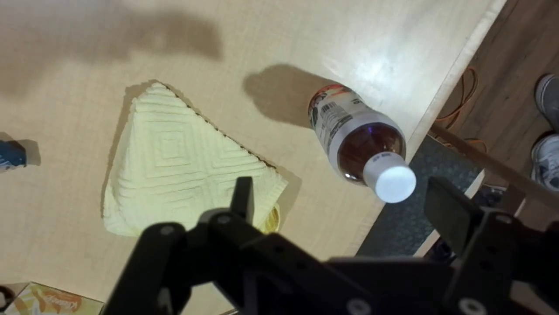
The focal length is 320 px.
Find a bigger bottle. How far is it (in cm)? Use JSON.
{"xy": [362, 141], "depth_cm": 25.9}
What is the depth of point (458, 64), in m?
0.404
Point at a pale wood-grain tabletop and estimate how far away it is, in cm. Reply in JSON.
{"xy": [57, 236], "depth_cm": 46.4}
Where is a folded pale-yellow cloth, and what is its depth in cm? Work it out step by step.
Location: (174, 170)
Opposite edges: (115, 153), (284, 191)
Apparent span = √((284 - 115)² + (191 - 153)²) = 173 px
True span ≈ 21.8 cm
Distance = focal length × true span / apparent span = 320 × 21.8 / 173 = 40.3 cm
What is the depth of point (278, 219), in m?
0.463
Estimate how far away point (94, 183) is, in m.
0.434
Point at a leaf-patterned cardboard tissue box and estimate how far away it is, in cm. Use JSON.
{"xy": [52, 302], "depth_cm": 47.9}
